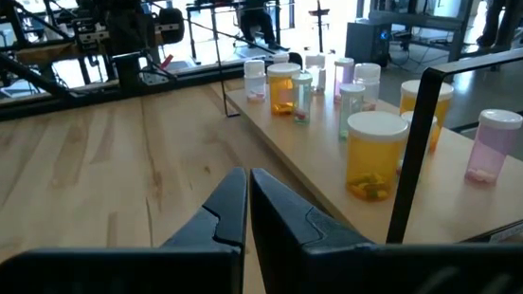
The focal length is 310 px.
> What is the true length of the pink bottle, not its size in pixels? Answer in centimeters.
6.6cm
